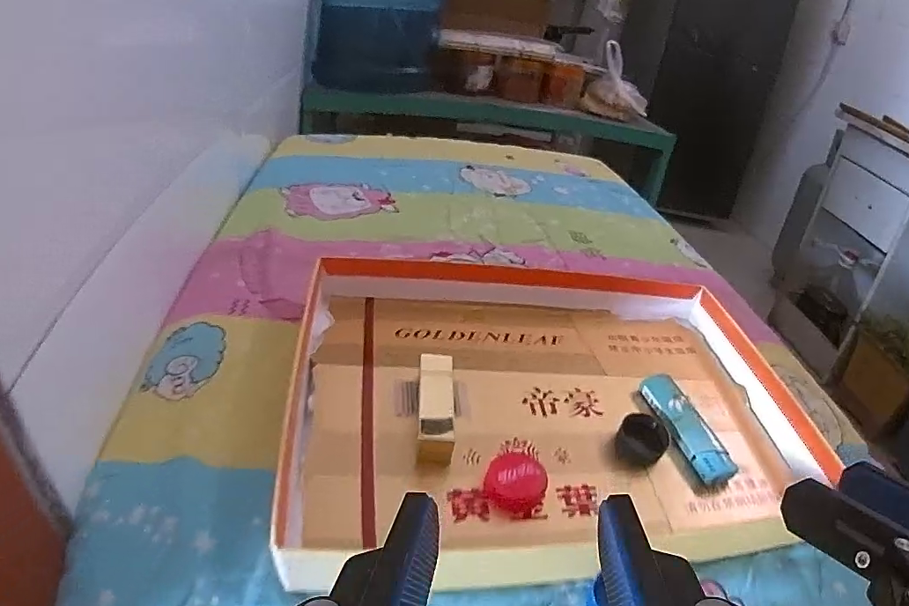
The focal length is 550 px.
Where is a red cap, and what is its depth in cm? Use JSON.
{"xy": [517, 480], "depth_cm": 25.2}
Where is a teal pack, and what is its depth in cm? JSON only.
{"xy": [686, 428], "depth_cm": 30.7}
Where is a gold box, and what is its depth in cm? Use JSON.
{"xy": [436, 411], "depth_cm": 26.6}
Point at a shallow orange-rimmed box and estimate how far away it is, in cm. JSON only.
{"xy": [754, 365], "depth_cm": 36.0}
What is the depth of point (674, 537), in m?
0.224
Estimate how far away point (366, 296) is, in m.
0.367
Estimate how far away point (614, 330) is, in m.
0.401
